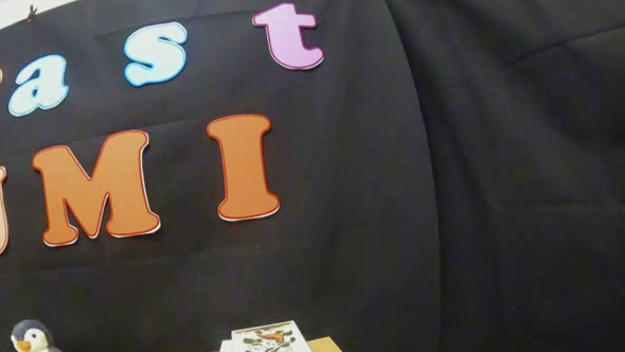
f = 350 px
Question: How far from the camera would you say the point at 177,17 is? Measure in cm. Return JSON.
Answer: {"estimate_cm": 93.0}

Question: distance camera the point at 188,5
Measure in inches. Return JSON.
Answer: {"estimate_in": 37.1}

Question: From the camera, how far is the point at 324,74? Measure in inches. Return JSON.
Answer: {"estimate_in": 39.4}

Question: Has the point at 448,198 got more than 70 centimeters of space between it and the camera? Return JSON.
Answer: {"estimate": true}

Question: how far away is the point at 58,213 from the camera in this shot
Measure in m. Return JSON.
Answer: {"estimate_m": 0.763}

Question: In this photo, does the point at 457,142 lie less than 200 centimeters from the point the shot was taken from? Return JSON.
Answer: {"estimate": true}

